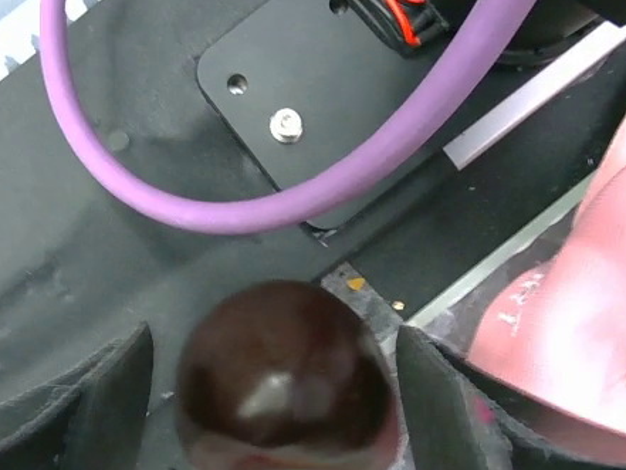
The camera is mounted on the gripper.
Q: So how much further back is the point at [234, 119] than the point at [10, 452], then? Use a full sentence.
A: The point at [234, 119] is farther from the camera than the point at [10, 452] by 0.107 metres.
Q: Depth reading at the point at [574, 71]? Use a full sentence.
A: The point at [574, 71] is at a depth of 0.194 metres.
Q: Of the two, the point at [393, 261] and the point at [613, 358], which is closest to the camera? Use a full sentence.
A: Between the point at [613, 358] and the point at [393, 261], the nearer to the camera turns out to be the point at [613, 358].
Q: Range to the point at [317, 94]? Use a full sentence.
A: The camera sees the point at [317, 94] at a depth of 0.176 metres.
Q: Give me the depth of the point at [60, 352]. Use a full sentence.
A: The distance from the camera to the point at [60, 352] is 0.175 metres.
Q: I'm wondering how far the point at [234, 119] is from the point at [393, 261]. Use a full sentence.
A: The 3D distance between the point at [393, 261] and the point at [234, 119] comes to 0.073 metres.
